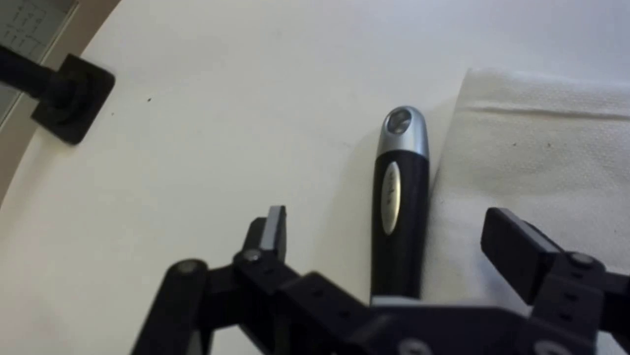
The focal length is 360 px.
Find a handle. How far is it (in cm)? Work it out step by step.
Location: (401, 166)
Opposite edges: (372, 222), (425, 224)
Span in pixels = sqrt((425 - 372)**2 + (224 - 222)**2) = 53 px
Actual span ~ 2.7 cm
Depth = focal length * actual span / span in pixels = 360 * 2.7 / 53 = 18.3 cm
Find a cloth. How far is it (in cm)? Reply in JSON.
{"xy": [537, 152], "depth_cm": 17.7}
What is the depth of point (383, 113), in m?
0.226
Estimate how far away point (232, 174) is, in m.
0.256
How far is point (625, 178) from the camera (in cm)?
16.2
